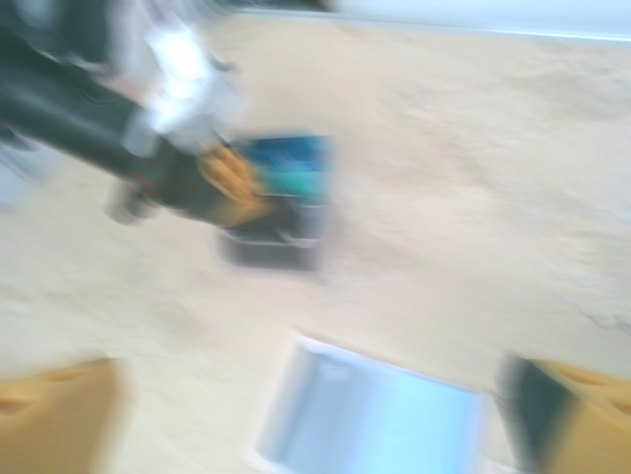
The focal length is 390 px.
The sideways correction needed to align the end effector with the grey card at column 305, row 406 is 0.009 meters to the left.
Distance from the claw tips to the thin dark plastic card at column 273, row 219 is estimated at 0.269 meters.
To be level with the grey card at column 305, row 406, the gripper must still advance 0.142 meters.
